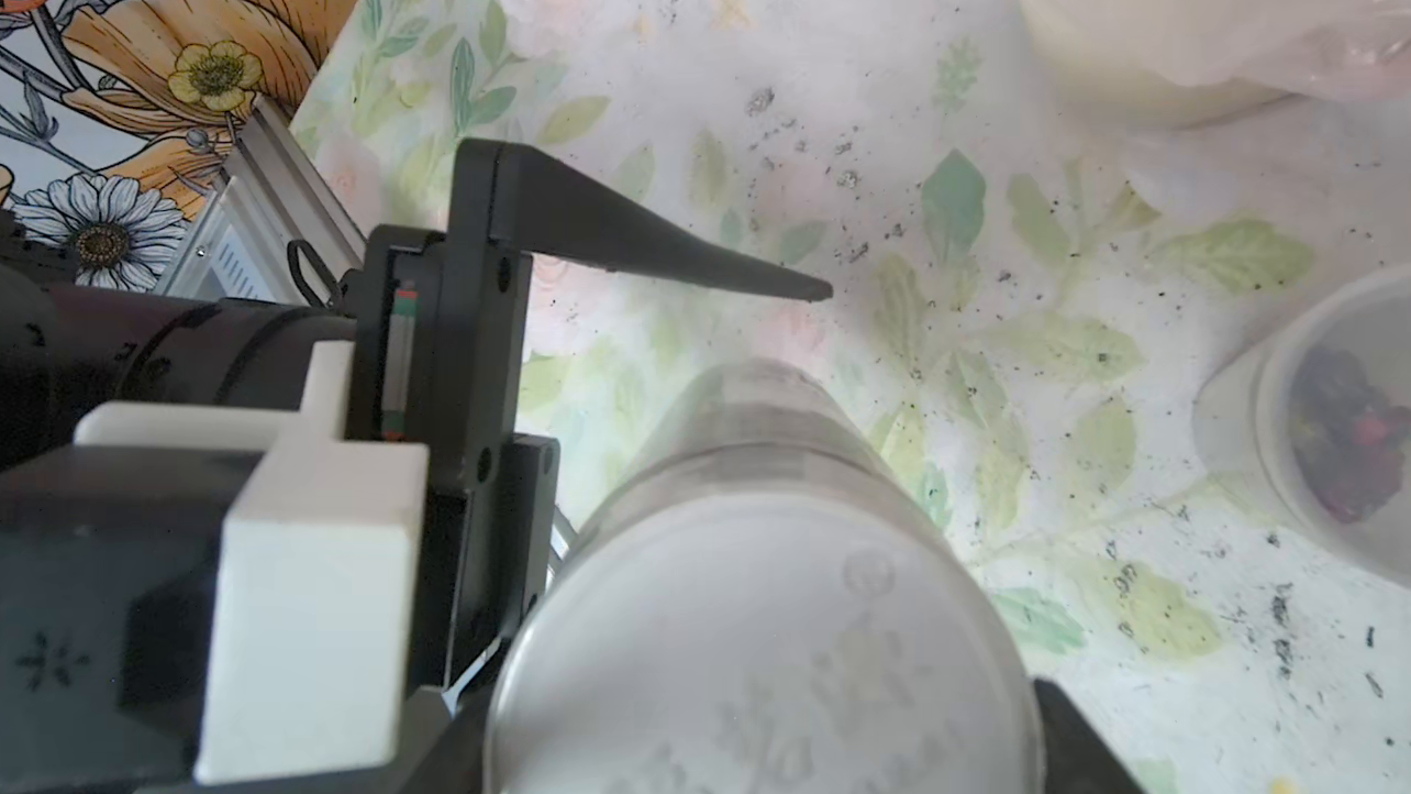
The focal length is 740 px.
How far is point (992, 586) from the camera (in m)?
0.321
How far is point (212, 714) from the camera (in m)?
0.078
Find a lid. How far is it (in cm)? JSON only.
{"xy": [764, 752], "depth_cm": 8.3}
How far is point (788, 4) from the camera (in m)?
0.403
